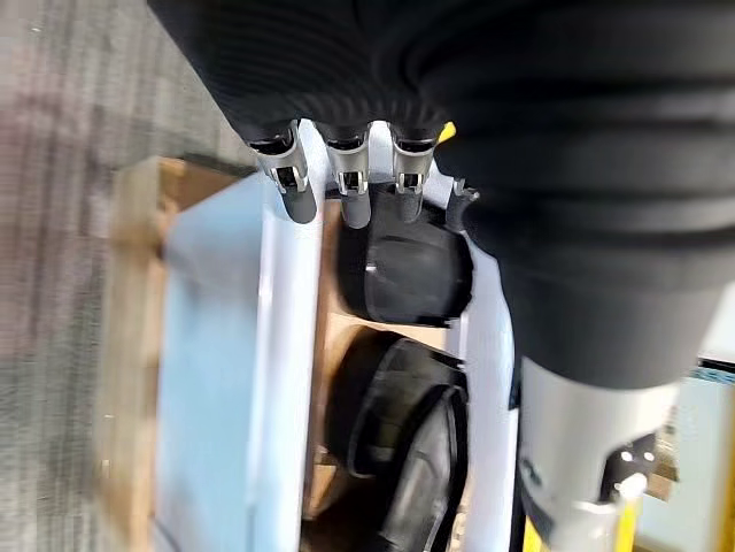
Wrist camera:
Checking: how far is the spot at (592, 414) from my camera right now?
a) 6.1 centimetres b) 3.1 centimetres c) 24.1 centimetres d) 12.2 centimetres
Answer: a
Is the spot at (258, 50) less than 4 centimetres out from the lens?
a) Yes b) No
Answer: b
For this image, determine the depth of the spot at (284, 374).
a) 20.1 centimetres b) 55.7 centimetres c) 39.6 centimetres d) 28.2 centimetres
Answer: a
